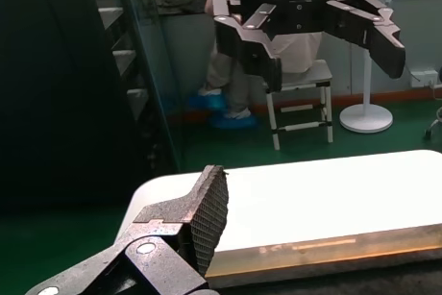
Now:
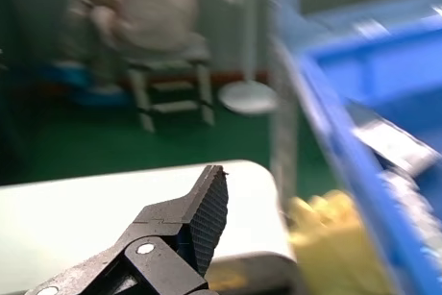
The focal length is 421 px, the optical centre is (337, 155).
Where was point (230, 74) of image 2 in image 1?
[345, 98]
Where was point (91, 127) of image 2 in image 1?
[229, 147]
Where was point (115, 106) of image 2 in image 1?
[247, 128]
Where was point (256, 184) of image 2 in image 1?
[441, 167]
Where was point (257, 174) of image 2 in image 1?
[434, 157]
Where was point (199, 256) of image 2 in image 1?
on the gripper
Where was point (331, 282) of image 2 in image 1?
out of view
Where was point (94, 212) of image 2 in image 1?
[306, 188]
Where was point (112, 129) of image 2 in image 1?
[247, 148]
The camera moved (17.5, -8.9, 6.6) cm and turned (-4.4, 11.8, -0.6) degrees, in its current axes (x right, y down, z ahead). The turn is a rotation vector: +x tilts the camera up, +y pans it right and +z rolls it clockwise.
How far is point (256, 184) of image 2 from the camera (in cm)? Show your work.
Same point in image 1: (441, 167)
Lens distortion: small
Corrected for the turn = (441, 167) rotated by (4.4, -11.8, 0.6) degrees = (352, 135)
Shift in x = 352 - 256 = 96 px
Pixels from centre = 352 - 337 = 15 px
Depth = (focal length · move right - pixels from centre · move ahead) / shift = (421 · 17.5 - 15 · 6.6) / 96 = (7367.5 - 99) / 96 = 7268.5 / 96 = 75.7 cm
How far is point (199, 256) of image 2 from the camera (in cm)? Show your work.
Same point in image 1: it moves with the camera, so can't triangulate
Estimated depth ≈ 11.7 cm
